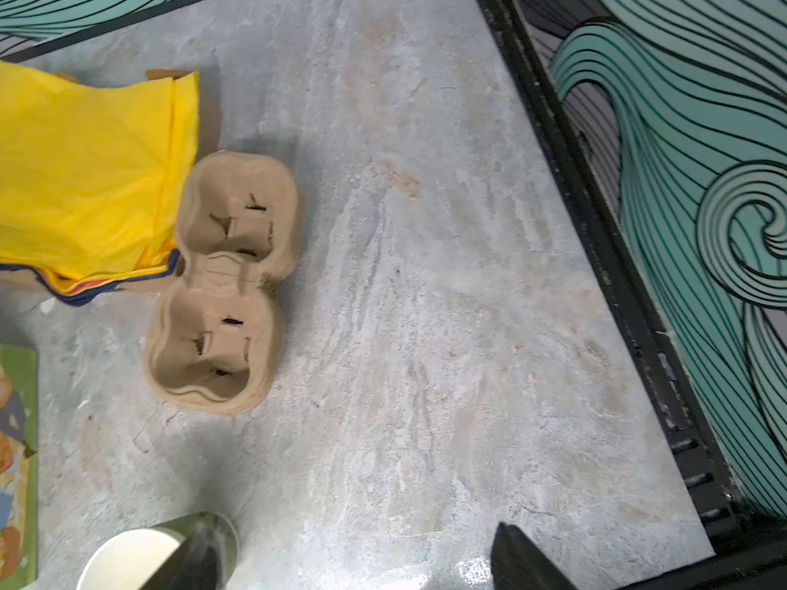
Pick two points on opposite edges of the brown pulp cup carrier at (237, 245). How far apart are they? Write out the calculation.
True size ~ 21.2 cm
Opposite edges: (199, 409), (259, 155)
Size in the image = sqrt((259 - 199)**2 + (409 - 155)**2) = 261 px
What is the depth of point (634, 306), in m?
0.39
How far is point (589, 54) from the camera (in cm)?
39.8
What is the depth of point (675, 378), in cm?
37.9
